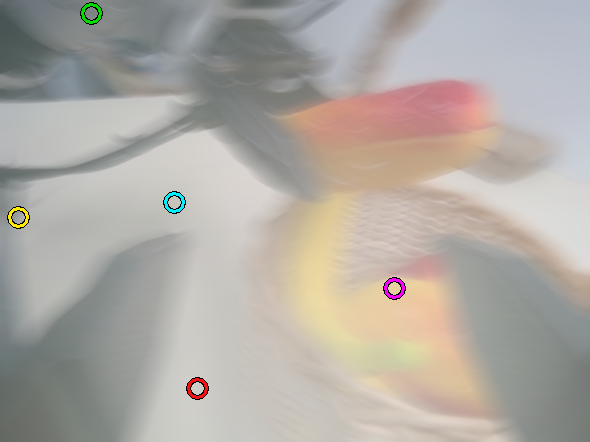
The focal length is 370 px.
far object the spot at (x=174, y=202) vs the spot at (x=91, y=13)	spot at (x=174, y=202)
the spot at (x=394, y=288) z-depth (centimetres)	19.2
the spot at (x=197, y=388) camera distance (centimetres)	22.0
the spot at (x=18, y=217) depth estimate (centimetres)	31.9
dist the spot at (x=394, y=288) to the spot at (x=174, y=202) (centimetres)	25.5
